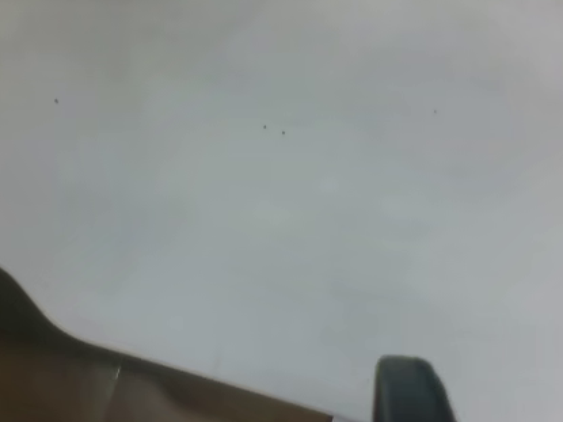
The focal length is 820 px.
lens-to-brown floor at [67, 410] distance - 104.9 cm.
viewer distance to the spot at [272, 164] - 42.0 cm.
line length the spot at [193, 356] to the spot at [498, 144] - 18.8 cm.
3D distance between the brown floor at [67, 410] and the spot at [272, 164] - 74.0 cm.
